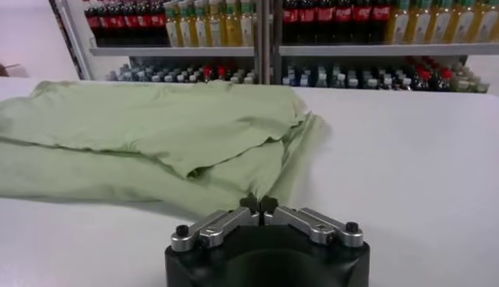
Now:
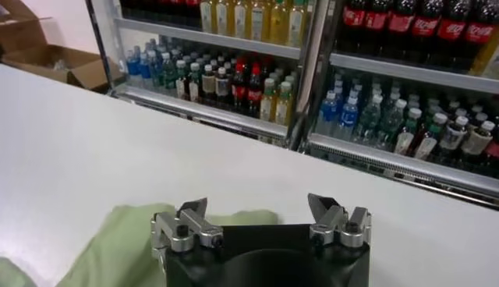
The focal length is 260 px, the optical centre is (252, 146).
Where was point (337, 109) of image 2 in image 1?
hidden
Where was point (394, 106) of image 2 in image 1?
[337, 80]
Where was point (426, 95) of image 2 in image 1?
[361, 69]
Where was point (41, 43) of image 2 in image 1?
hidden
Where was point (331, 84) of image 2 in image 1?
[285, 72]
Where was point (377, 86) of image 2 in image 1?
[321, 68]
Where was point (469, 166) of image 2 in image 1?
hidden
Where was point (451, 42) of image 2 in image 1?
[364, 22]
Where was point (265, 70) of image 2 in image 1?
[229, 72]
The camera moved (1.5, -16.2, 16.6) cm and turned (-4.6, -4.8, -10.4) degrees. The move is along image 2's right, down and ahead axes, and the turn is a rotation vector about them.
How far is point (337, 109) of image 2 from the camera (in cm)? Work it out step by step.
Match in image 1: hidden, so can't triangulate
Depth by eye ≈ 102.1 cm
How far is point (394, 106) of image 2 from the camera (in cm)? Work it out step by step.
Match in image 1: (337, 80)
Lens distortion: small
Corrected for the turn = (337, 80) rotated by (4.6, 4.8, 10.4) degrees = (377, 74)
Parallax in y = 74 - 106 = -32 px
Pixels from centre = 74 - 146 = -72 px
Depth = (focal length · move down - pixels from centre · move ahead) / parallax = (260 · (-16.2) - (-72) · 16.6) / (-32) = (-4212 - (-1195.2)) / (-32) = -3016.8 / (-32) = 94.3 cm
